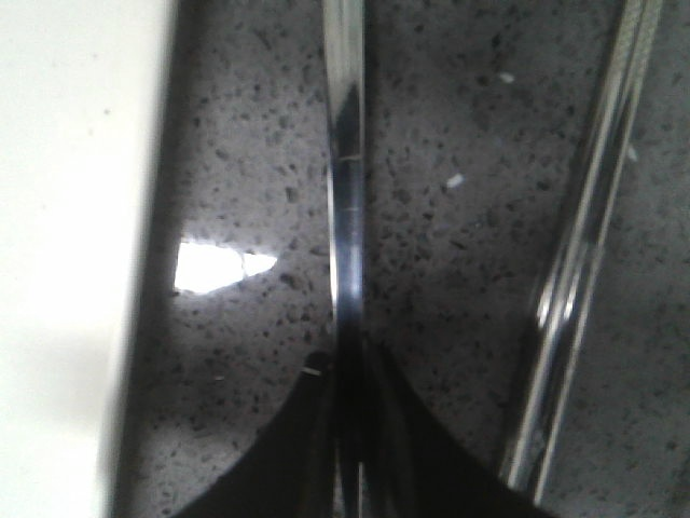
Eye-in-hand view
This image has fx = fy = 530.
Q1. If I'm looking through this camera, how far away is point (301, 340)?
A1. 12.4 centimeters

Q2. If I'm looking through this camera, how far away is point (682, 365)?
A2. 12.7 centimeters

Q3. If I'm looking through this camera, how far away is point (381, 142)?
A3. 11.7 centimeters

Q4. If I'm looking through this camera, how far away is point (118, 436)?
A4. 12.7 centimeters

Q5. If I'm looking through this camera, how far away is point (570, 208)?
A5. 12.0 centimeters

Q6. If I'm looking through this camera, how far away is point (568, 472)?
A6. 13.1 centimeters

